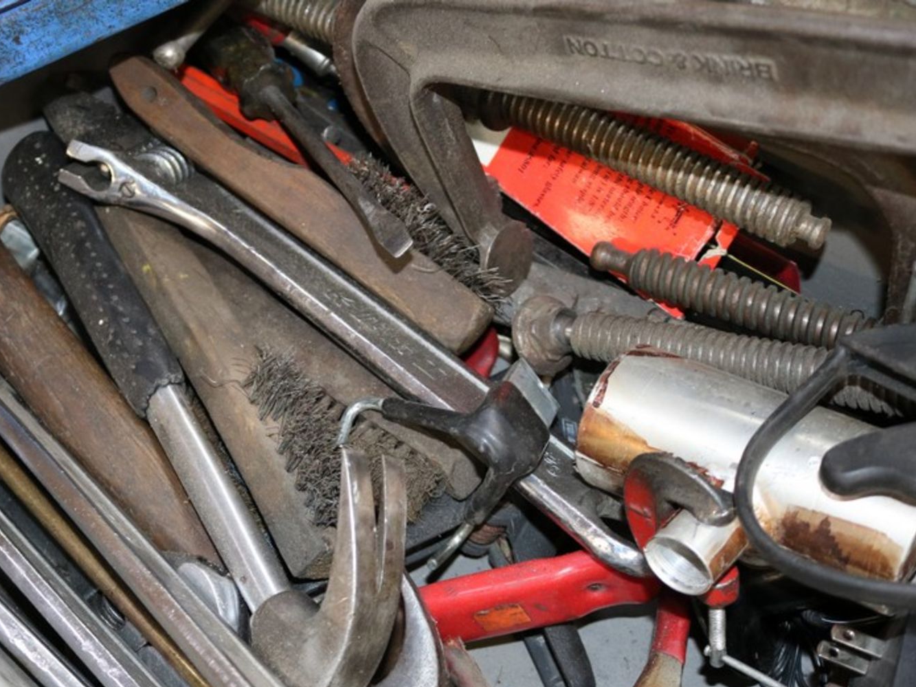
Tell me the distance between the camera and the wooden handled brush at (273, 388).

37.3 in

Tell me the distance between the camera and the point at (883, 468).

30.5 in

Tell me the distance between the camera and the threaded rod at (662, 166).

36.7 in

